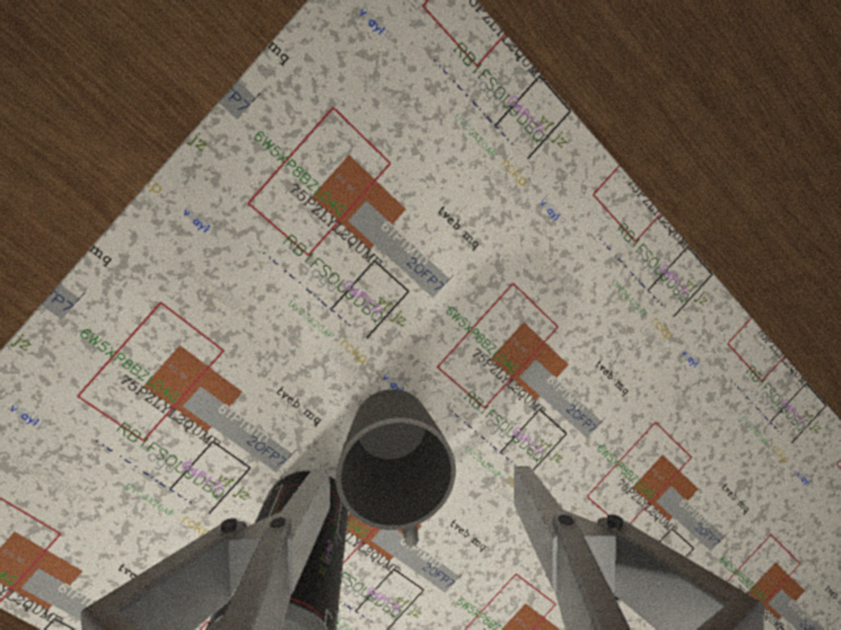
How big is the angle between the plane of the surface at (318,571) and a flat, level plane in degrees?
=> 90
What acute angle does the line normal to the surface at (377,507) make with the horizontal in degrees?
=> 5
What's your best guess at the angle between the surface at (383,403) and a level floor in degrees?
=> 84
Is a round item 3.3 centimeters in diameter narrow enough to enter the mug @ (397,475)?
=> yes
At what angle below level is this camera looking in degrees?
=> 79
